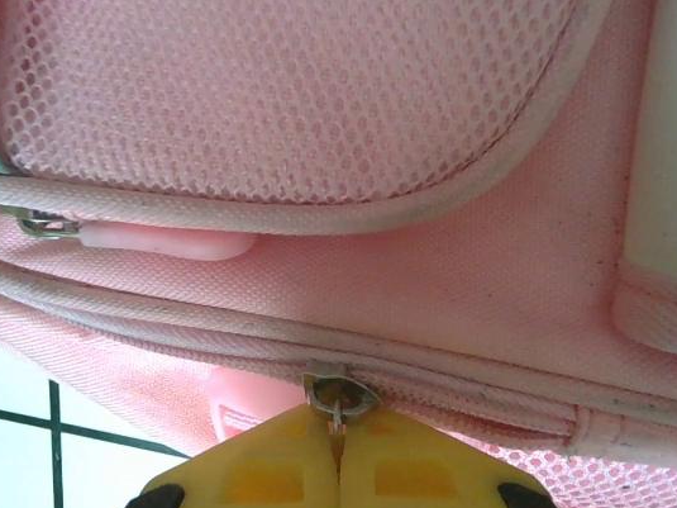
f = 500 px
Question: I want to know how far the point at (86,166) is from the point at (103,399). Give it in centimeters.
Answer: 6.6 cm.

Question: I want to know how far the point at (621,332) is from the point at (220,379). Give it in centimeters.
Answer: 7.5 cm.

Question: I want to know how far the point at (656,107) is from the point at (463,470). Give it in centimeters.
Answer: 5.6 cm.

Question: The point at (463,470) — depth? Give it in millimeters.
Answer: 67 mm.

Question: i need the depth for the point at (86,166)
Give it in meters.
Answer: 0.076 m.

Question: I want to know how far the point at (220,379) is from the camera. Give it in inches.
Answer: 4.1 in.

